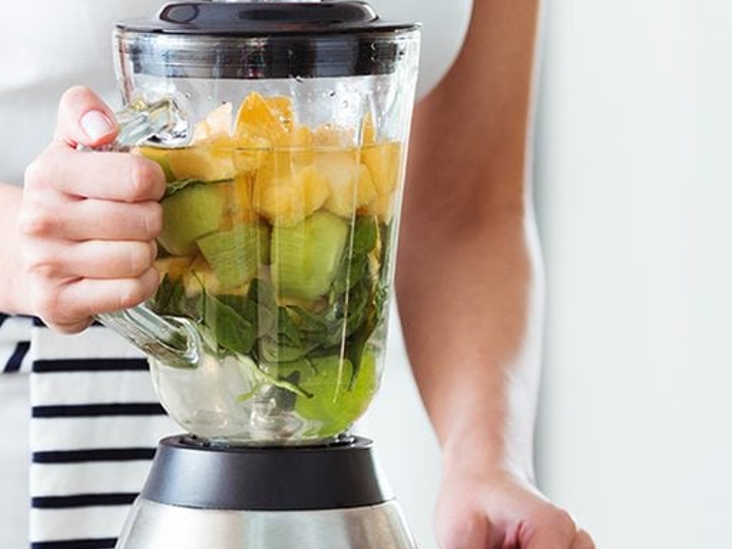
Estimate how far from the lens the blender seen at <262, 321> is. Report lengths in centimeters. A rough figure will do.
125 cm, roughly.
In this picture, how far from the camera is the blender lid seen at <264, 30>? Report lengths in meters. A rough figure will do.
Estimated at 1.22 m.
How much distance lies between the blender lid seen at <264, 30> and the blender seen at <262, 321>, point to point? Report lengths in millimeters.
My estimate is 135 mm.
